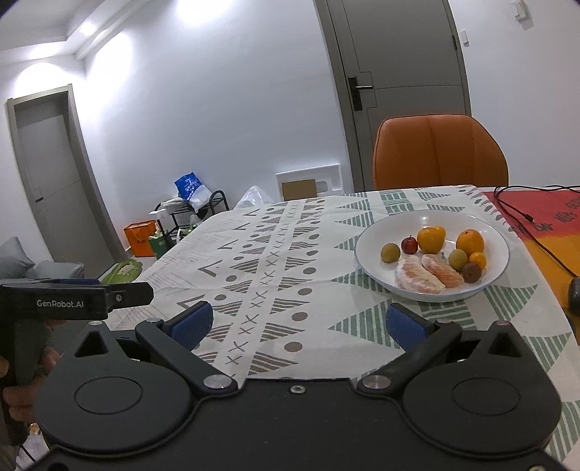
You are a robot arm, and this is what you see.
Point to any small round fruits, then give the depth in meters.
431,239, 0.332 metres
At which pixel can you see an orange padded chair, and how far away, in meters?
439,152, 0.773 metres
Depth reading at the patterned cloth at 272,253? Answer in a sentence.
Judging by eye, the patterned cloth at 272,253 is 0.440 metres from the camera.
